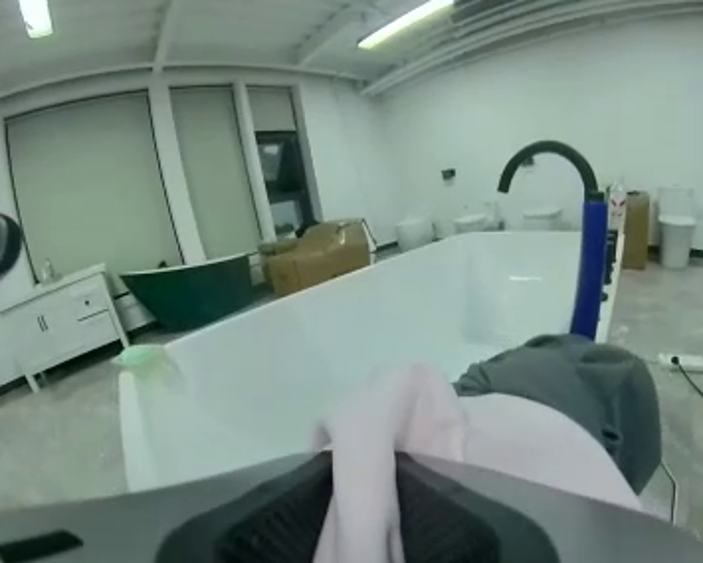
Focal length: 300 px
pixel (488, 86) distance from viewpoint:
10.4 ft
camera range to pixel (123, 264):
9.2 ft
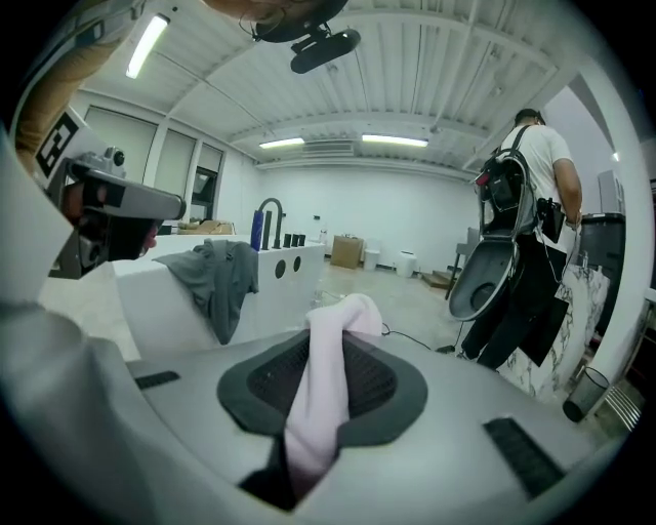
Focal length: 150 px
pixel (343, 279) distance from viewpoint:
8.0 ft
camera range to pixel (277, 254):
2.6 ft
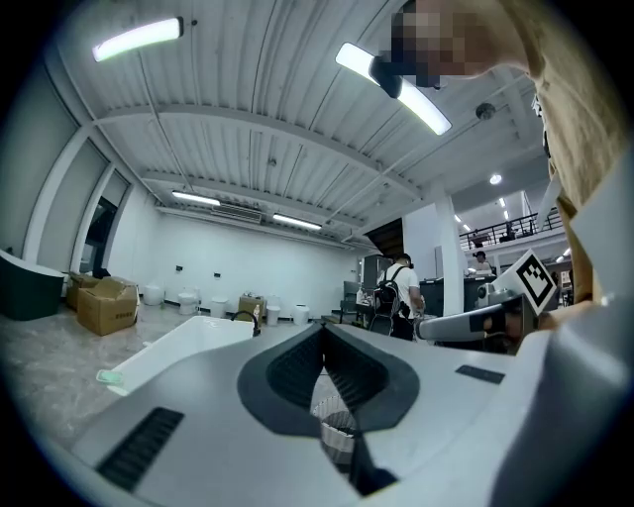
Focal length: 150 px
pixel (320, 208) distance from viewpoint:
10.9 ft
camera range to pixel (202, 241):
11.6 ft
